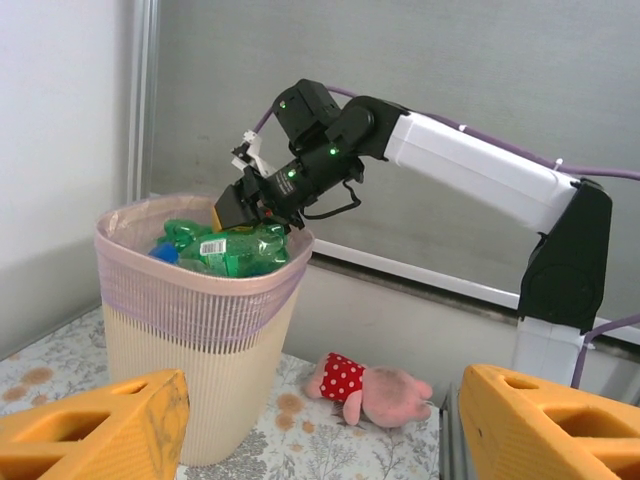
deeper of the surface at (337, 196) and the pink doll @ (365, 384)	The surface at (337, 196).
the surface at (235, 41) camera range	74.4 centimeters.
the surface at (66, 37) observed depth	64.1 centimeters.
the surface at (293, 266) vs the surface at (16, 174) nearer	The surface at (293, 266).
